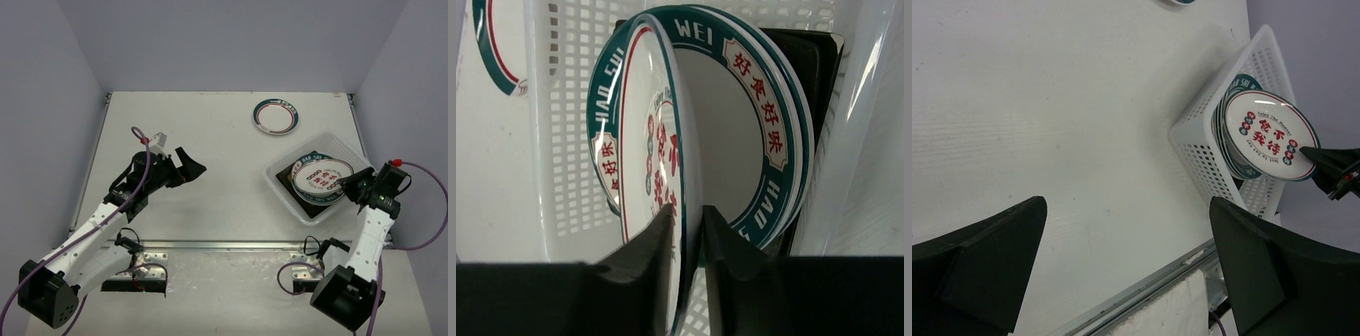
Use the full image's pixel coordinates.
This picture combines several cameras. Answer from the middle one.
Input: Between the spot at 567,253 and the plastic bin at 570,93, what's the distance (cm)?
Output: 16.8 centimeters
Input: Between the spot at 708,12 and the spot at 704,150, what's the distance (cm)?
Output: 8.7 centimeters
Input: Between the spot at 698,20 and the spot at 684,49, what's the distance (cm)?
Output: 2.2 centimeters
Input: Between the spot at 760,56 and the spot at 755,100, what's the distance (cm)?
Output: 2.5 centimeters
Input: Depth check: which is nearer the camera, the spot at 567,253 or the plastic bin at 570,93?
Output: The plastic bin at 570,93
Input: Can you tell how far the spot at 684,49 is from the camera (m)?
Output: 0.203 meters
